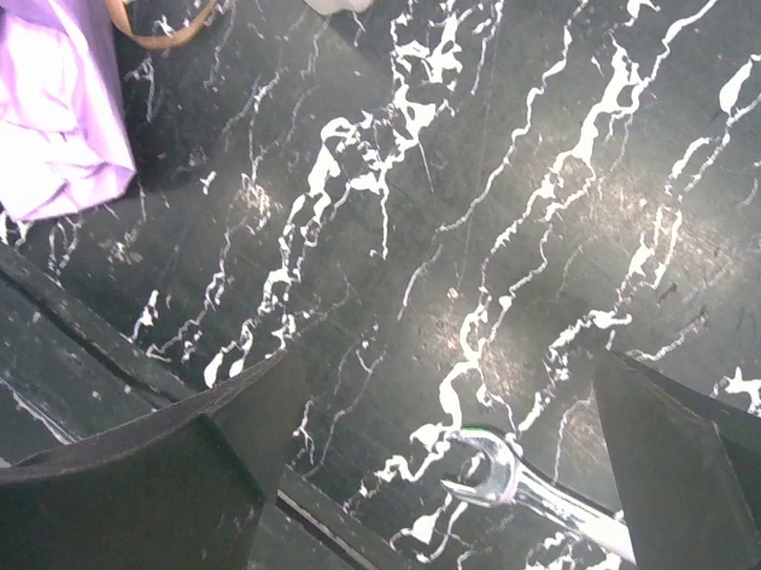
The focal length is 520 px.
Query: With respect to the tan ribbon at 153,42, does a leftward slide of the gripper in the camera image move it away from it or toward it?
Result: toward it
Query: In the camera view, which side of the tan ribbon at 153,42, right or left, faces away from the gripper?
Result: left
